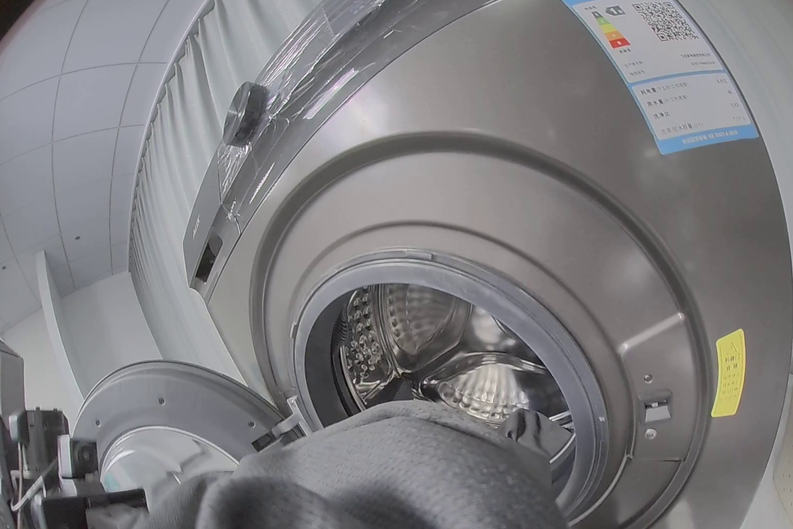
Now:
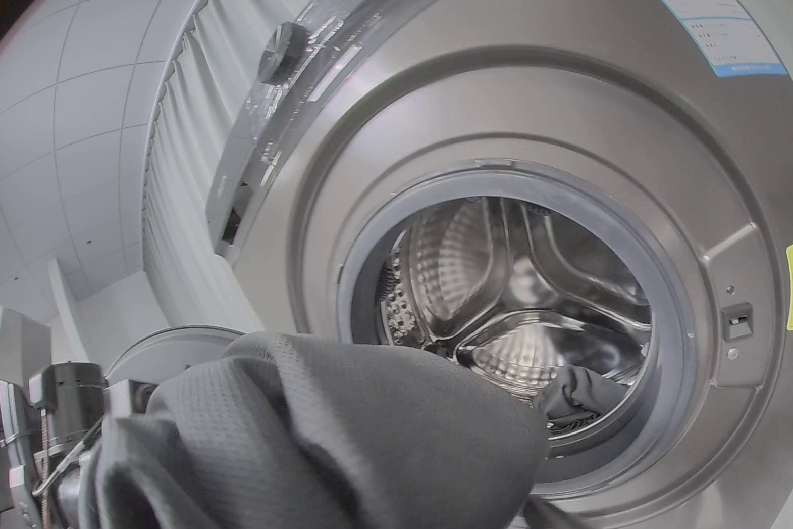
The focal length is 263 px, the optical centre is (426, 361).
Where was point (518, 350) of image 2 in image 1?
[480, 385]
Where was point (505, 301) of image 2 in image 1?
[467, 340]
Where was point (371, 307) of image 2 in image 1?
[327, 355]
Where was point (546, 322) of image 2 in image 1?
[506, 363]
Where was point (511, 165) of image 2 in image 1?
[432, 258]
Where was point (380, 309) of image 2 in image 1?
[339, 354]
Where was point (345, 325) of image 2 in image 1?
[301, 373]
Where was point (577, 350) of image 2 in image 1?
[537, 388]
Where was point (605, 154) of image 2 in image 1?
[524, 248]
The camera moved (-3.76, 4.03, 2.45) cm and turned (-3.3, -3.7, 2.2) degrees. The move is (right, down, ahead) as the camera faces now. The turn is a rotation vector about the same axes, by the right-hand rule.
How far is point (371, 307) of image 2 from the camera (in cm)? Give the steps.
In image 1: (327, 355)
Lens distortion: small
Without the rotation = (327, 355) rotated by (3.3, 3.7, -2.2) degrees = (345, 344)
Parallax in y = 344 − 307 = 37 px
Pixels from centre = 344 − 361 = -17 px
Depth = (focal length × move down − pixels from centre × move ahead) / parallax = (263 × 4.03 − (-17) × 2.45) / 37 = (1059.89 − (-41.65)) / 37 = 1101.54 / 37 = 29.8 cm
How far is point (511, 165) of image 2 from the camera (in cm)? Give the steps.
In image 1: (432, 258)
Lens distortion: too large to triangulate
Depth ≈ 12.7 cm
